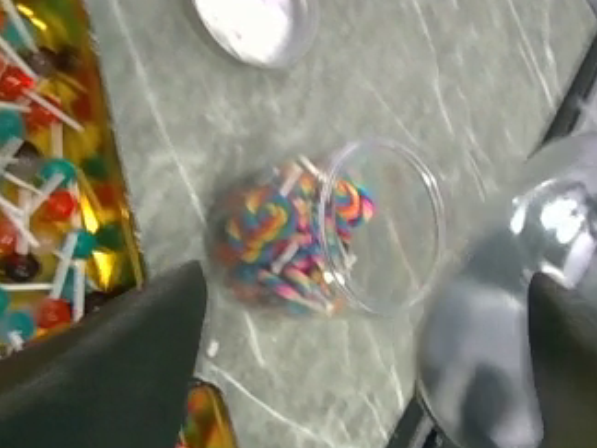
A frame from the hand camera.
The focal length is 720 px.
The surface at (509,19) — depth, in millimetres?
583mm
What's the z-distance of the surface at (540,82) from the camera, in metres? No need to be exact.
0.60m
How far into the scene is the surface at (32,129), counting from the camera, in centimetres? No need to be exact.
32cm
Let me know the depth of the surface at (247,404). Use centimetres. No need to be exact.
39cm
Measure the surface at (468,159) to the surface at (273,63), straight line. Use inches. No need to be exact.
7in
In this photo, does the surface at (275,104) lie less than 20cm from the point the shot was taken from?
no
